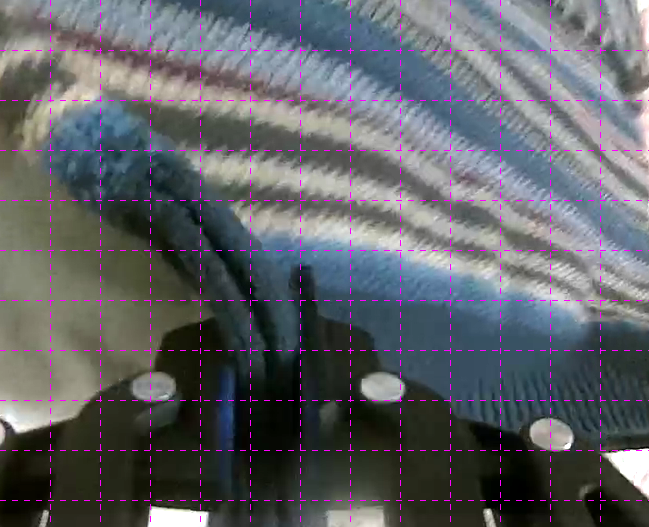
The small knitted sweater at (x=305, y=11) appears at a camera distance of 0.207 m.
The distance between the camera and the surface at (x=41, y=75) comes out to 0.118 m.
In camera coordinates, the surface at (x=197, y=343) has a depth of 0.099 m.
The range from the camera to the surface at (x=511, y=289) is 0.298 m.
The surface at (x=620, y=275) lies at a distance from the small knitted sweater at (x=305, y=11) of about 0.324 m.
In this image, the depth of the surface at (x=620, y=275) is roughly 0.389 m.
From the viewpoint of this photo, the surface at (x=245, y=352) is 0.099 m away.
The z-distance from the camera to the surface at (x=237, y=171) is 0.186 m.
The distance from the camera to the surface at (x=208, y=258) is 0.102 m.
